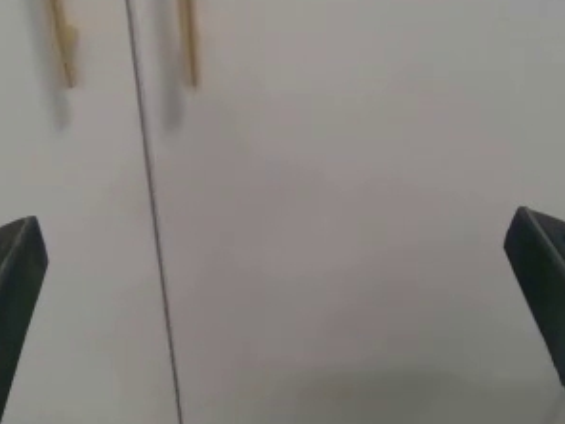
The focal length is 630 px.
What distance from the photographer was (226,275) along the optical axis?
1.797ft

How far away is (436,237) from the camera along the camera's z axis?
0.532m

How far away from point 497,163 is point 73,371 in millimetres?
444

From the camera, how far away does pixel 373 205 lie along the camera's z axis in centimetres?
50.9

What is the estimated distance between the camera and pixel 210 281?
55.0 cm

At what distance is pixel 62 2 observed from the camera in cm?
38.2

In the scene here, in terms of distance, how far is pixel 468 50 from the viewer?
1.423ft

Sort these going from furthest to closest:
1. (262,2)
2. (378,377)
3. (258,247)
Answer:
(378,377)
(258,247)
(262,2)

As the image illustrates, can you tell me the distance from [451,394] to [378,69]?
15.34 inches

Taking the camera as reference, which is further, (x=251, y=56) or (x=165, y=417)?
(x=165, y=417)

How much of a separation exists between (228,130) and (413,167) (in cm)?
14.4

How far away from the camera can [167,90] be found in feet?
1.435

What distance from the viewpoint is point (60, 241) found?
511 mm

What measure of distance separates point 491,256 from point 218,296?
0.792ft

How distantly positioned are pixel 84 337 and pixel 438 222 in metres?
0.343

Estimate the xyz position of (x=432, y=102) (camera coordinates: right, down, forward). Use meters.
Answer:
(0.104, -0.077, 0.456)

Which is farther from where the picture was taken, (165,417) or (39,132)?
(165,417)

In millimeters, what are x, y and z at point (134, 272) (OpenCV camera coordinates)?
(-131, 53, 537)

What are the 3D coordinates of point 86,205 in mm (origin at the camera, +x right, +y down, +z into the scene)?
(-158, -5, 492)

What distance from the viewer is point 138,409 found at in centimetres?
66.1

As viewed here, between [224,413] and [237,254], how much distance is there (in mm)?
236

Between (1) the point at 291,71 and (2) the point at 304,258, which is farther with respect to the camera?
(2) the point at 304,258

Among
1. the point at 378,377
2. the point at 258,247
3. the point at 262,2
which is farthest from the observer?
the point at 378,377
